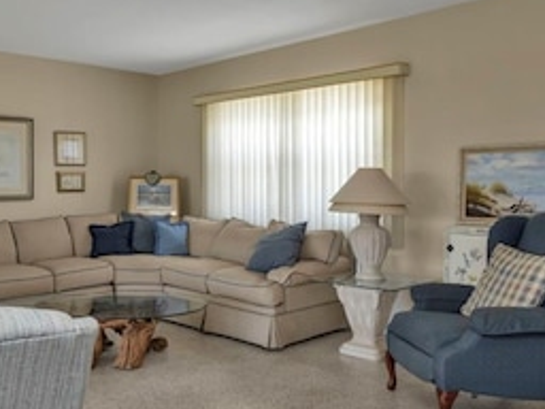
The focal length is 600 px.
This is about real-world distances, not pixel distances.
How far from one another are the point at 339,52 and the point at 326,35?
19cm

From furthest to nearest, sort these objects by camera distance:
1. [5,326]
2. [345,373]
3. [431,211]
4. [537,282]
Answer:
1. [431,211]
2. [345,373]
3. [537,282]
4. [5,326]

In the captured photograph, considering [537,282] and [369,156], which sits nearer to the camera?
[537,282]

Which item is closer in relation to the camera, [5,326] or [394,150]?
[5,326]

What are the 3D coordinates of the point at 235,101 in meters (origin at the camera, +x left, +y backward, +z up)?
(0.39, -5.79, 0.99)

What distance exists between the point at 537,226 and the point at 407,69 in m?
1.71

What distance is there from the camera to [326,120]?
5.19 m

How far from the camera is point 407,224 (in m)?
4.76

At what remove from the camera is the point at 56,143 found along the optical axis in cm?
565

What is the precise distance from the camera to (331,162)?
520 centimetres

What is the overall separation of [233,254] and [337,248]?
0.93 m

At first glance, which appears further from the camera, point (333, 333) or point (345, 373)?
point (333, 333)

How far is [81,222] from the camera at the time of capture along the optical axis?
5604 mm

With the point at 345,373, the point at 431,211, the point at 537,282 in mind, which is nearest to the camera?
the point at 537,282

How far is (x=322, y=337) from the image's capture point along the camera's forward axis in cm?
473

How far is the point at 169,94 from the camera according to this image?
646 centimetres

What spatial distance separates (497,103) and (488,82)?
158 mm

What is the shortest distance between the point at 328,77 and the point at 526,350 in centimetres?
278

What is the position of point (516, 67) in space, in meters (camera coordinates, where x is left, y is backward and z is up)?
(-1.52, -4.21, 0.89)

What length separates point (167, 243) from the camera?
5531mm

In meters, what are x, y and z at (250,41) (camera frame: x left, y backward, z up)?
(0.22, -5.21, 1.40)

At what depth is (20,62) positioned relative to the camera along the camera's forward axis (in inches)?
209

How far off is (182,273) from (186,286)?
0.11 m
